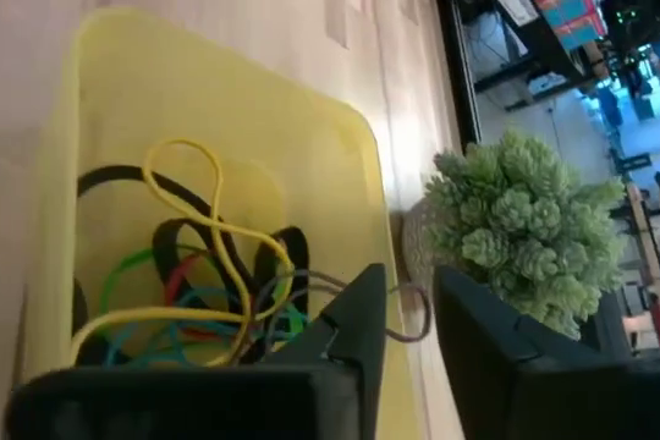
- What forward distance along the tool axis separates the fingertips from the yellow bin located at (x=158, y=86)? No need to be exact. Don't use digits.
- Fifty-five millimetres.
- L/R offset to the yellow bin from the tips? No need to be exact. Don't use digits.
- Left: ninety-one millimetres.
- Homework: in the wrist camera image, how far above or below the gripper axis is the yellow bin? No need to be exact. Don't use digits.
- Up: fifty millimetres.
